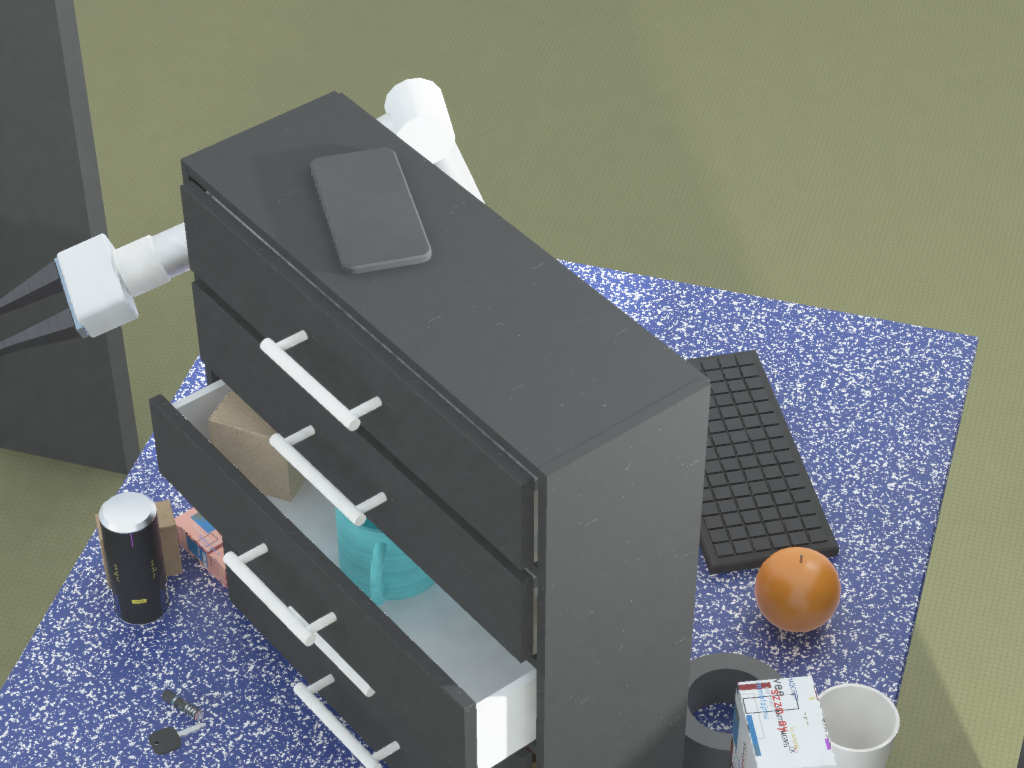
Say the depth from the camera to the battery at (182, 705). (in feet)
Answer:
7.2 ft
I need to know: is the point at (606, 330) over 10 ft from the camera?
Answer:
No
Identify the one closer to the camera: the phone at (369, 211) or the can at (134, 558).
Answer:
The phone
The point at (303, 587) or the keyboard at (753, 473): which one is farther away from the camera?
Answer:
The keyboard at (753, 473)
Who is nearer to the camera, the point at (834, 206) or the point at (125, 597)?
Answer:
The point at (125, 597)
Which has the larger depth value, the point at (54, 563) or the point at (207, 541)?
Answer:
The point at (54, 563)
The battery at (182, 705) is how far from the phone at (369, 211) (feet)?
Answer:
1.8 ft
